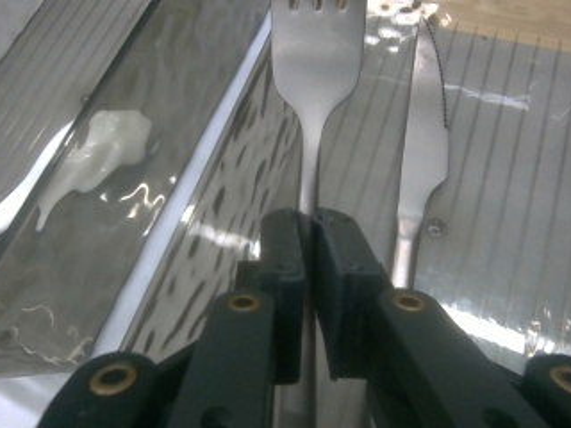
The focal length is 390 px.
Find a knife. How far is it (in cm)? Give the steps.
Position in the image: (427, 138)
Opposite edges: (404, 153), (447, 157)
Span in pixels = √((447 - 404)² + (157 - 153)²) = 43 px
Actual span ≈ 2.0 cm
Distance = focal length · actual span / span in pixels = 390 · 2.0 / 43 = 18.1 cm
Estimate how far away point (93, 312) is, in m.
0.166
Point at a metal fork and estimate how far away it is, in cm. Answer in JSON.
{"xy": [316, 25], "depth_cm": 9.5}
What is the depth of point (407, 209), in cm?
17.6
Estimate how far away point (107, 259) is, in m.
0.161
